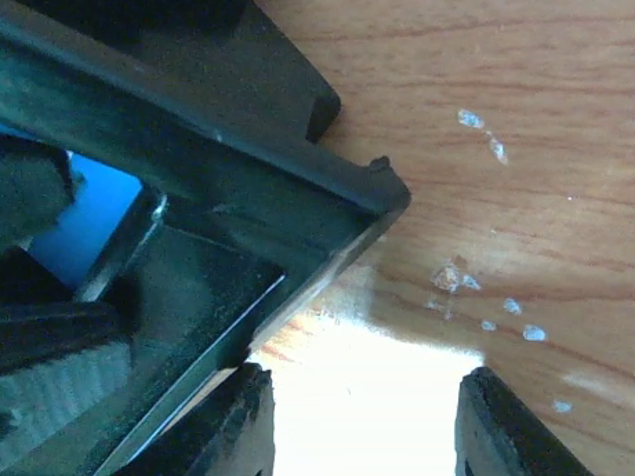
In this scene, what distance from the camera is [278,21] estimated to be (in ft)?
0.333

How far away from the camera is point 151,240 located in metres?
0.063

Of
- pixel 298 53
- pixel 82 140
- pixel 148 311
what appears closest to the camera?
pixel 82 140

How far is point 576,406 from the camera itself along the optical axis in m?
0.086

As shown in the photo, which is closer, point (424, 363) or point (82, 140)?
point (82, 140)

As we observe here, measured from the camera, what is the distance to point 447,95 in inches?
3.36

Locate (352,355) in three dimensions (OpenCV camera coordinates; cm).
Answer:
(0.7, 2.4, 11.1)

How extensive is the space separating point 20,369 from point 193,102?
0.038 m

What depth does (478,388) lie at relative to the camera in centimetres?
8.0

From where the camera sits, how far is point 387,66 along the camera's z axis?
90 mm

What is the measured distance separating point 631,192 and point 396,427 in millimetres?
64

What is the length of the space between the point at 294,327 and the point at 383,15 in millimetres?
66

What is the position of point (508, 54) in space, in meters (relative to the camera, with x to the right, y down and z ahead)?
(0.029, -0.028, 0.078)

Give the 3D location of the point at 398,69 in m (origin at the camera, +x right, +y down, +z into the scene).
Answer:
(0.014, -0.029, 0.089)

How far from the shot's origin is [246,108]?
0.075 metres

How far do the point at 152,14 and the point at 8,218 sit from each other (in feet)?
0.137

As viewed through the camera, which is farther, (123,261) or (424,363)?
(424,363)

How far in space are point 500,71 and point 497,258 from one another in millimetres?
30

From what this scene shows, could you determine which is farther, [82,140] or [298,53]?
[298,53]

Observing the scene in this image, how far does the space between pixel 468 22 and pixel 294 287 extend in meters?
0.049

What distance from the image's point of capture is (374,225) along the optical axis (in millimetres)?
64

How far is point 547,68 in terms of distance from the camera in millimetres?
75

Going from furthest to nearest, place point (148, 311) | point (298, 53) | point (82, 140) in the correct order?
point (298, 53), point (148, 311), point (82, 140)
